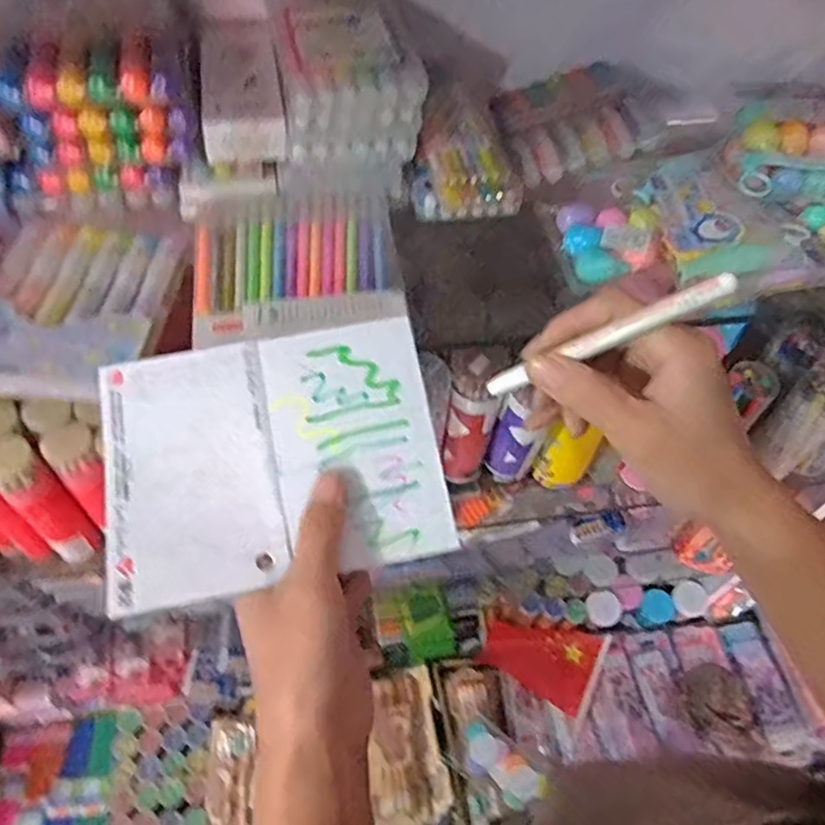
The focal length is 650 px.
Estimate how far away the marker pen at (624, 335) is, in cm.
27.9
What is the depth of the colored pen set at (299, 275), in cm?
46.6
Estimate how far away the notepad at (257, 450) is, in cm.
31.8
